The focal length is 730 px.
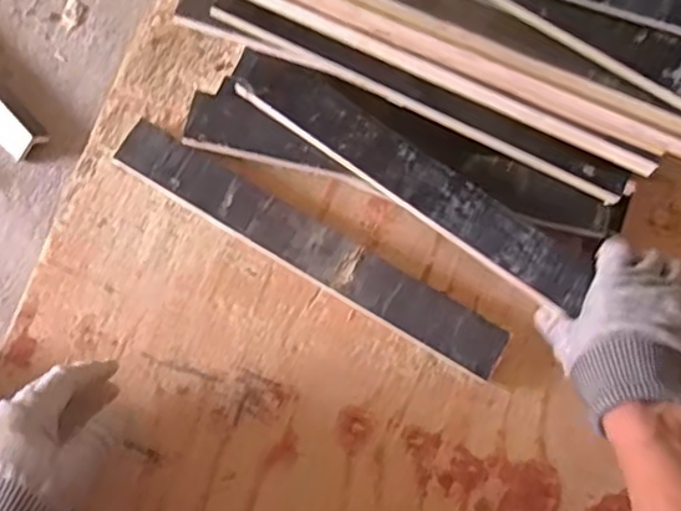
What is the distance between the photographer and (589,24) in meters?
0.547

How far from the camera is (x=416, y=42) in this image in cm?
58.6

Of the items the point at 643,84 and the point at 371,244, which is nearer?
the point at 643,84

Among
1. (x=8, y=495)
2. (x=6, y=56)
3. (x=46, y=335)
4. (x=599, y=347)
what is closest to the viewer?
(x=8, y=495)

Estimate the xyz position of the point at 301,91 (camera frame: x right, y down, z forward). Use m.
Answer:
(-0.034, -0.142, 0.633)

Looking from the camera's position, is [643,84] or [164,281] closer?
[643,84]

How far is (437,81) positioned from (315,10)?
0.115 meters

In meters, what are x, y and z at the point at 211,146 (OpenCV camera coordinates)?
(-0.114, -0.096, 0.639)

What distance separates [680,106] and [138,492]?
52.5cm

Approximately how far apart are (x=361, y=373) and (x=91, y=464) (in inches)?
9.16

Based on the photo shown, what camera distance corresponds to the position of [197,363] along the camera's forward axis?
0.618 meters

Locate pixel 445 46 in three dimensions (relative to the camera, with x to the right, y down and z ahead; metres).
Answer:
(0.083, -0.166, 0.584)

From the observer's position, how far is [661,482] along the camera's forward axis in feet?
1.460

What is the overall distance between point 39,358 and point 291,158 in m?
0.274

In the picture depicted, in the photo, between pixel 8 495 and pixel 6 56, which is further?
pixel 6 56

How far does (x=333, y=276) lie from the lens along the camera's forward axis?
629 mm

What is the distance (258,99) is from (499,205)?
22.8cm

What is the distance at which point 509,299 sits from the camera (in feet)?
2.098

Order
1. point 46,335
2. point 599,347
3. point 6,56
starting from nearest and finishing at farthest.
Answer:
point 599,347
point 46,335
point 6,56

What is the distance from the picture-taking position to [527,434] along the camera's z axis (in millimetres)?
627

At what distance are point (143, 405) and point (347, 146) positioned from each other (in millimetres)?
279

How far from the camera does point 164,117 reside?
0.670 meters

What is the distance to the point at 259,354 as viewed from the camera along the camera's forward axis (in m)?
0.624
